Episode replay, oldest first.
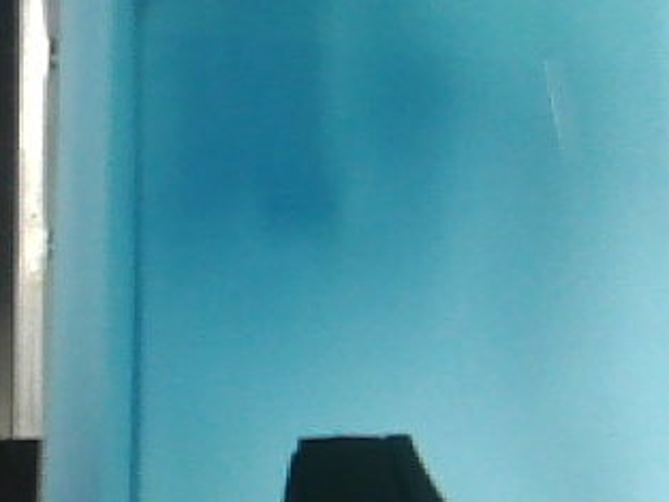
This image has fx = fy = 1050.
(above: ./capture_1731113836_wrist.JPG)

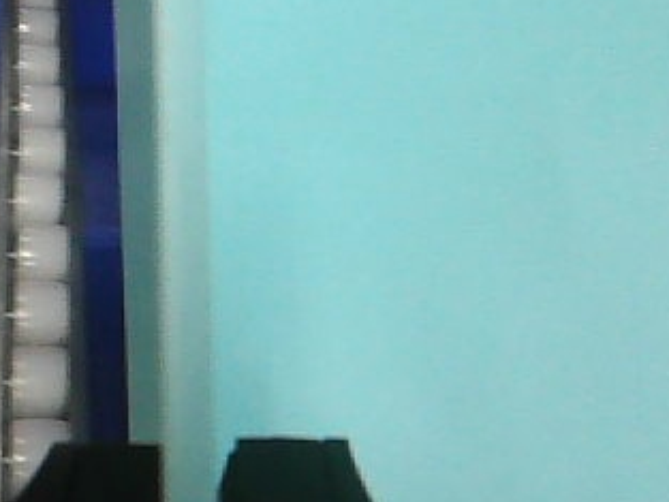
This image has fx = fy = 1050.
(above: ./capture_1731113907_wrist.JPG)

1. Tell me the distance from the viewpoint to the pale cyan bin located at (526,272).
I'd say 21.9 centimeters.
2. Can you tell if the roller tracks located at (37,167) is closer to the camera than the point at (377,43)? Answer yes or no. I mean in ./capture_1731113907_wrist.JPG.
No.
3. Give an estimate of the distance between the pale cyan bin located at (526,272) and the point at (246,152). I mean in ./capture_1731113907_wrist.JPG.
roughly 6.1 centimeters
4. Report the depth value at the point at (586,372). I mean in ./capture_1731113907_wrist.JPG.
Looks like 21.8 centimeters.
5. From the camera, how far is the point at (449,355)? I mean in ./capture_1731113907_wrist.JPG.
Estimated at 21.5 centimeters.
